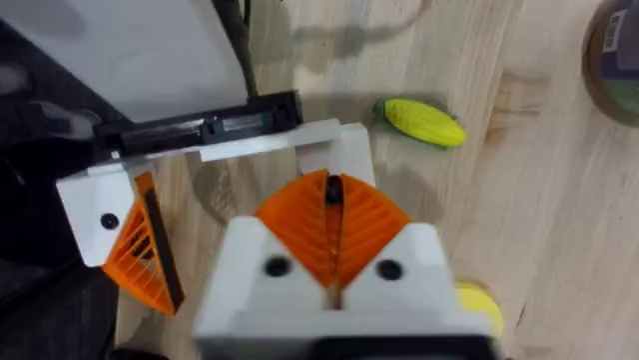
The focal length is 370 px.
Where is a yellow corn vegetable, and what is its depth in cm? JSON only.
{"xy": [424, 123], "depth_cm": 33.7}
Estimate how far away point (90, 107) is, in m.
1.25
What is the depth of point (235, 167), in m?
0.39
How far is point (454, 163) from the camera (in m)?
0.37
